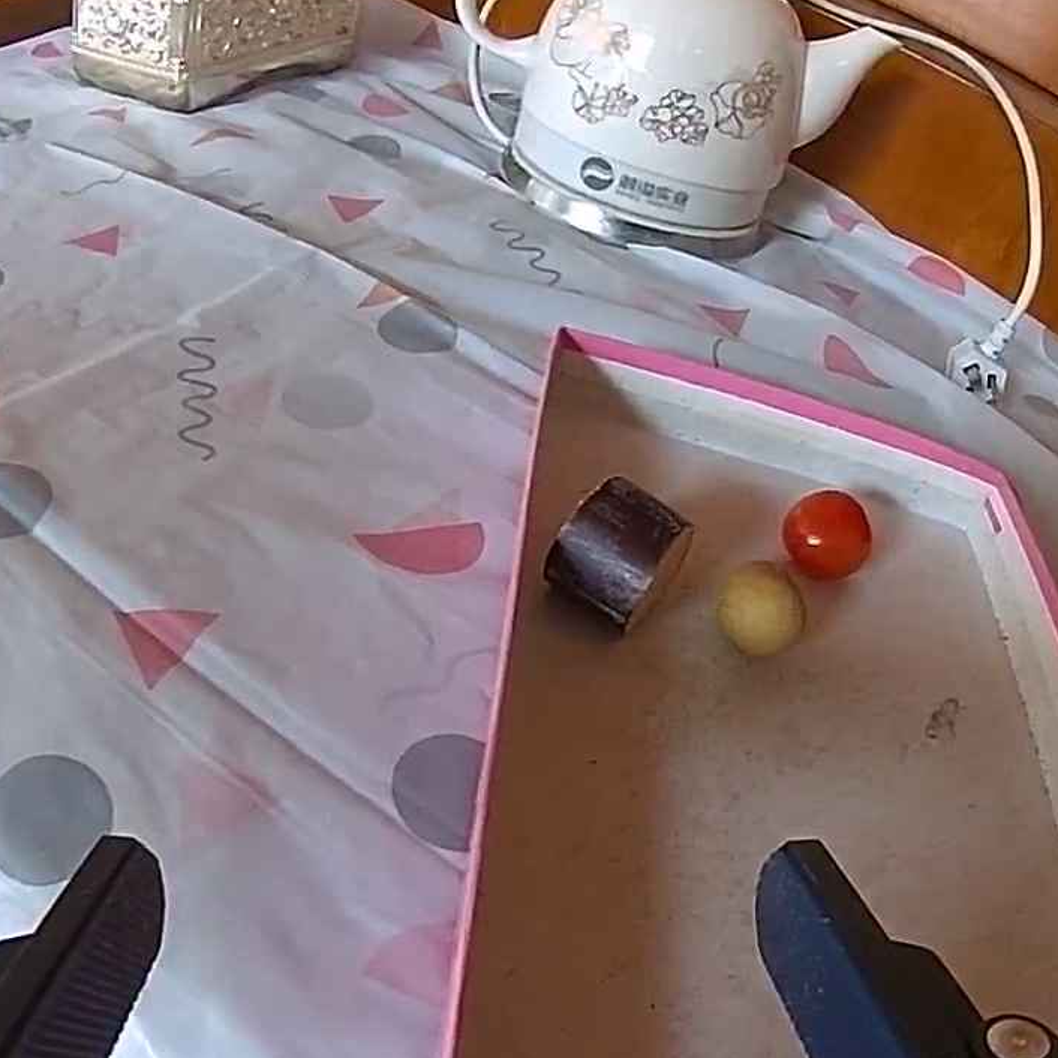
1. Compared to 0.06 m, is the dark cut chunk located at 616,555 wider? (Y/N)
N.
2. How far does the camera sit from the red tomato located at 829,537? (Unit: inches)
Somewhere near 10.5 in.
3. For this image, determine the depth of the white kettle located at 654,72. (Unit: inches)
About 14.8 in.
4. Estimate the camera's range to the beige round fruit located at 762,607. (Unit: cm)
It's 23.8 cm away.
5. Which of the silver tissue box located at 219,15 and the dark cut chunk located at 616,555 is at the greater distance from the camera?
The silver tissue box lies farther out.
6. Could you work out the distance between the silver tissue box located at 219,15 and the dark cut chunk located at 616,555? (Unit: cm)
42.5 cm or so.
